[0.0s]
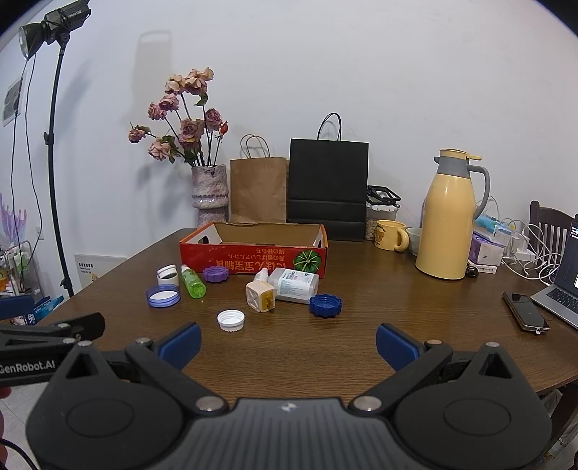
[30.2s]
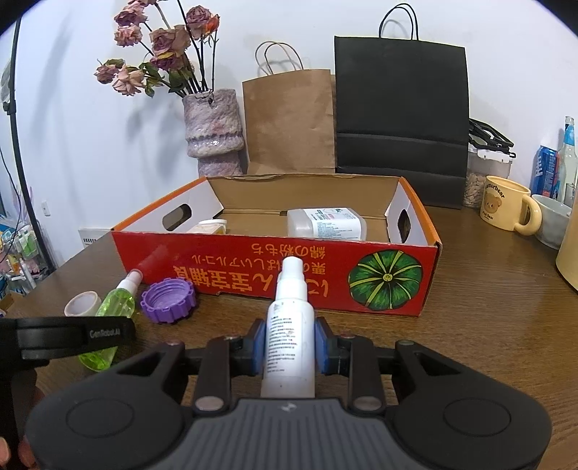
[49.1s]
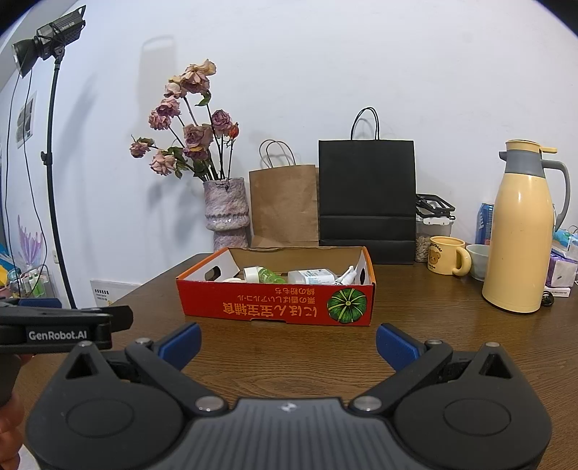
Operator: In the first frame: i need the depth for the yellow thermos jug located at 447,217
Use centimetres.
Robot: Around 53.5 centimetres.
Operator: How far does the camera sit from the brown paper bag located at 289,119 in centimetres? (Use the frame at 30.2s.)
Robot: Roughly 50.0 centimetres.
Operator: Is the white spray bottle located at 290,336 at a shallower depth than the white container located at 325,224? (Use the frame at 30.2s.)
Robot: Yep
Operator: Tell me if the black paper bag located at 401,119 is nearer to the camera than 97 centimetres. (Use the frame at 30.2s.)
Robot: Yep
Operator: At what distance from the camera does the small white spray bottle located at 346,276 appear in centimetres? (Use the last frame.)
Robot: It's about 47.2 centimetres away.
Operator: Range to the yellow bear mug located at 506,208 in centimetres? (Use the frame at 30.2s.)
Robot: I'd estimate 34.1 centimetres.
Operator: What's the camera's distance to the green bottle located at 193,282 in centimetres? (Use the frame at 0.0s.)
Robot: Roughly 47.3 centimetres from the viewpoint.
